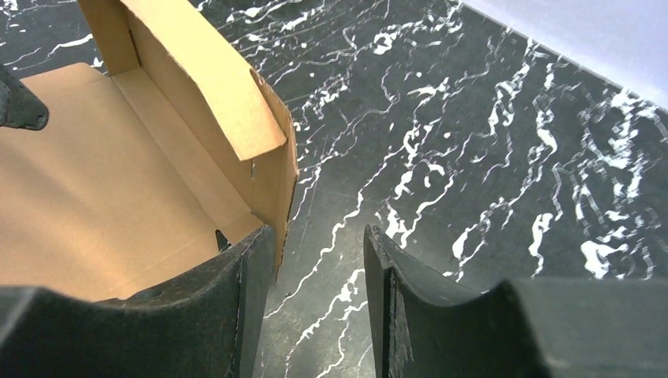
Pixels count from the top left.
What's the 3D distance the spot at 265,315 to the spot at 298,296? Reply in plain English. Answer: 25 millimetres or so.
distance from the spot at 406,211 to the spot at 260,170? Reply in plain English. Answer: It's about 139 millimetres.
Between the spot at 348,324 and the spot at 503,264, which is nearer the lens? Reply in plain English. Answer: the spot at 348,324
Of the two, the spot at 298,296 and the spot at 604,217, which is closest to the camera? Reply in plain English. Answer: the spot at 298,296
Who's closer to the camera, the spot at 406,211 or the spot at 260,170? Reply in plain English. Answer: Going with the spot at 260,170.
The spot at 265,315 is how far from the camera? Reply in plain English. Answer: That's 234 millimetres.
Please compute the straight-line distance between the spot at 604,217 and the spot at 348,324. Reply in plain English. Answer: That's roughly 278 millimetres.
